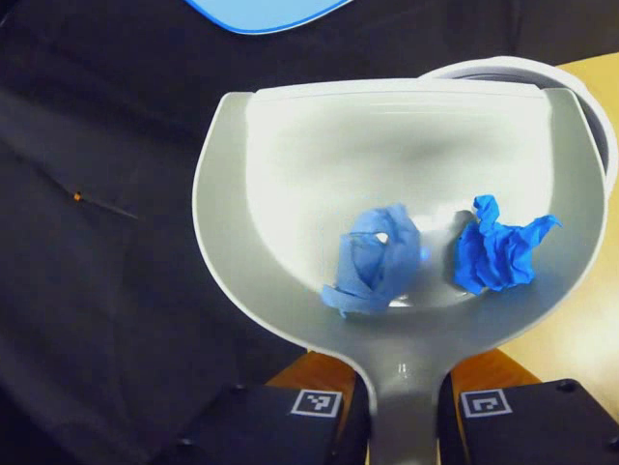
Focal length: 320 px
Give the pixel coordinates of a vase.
not in the image

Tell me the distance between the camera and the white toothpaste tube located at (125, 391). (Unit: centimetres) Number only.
not in this picture

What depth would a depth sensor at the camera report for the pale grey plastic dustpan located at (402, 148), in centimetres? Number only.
14

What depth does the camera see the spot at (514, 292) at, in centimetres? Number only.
11

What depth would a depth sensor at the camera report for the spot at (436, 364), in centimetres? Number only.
10

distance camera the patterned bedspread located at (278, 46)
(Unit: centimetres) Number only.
no patterned bedspread in this image

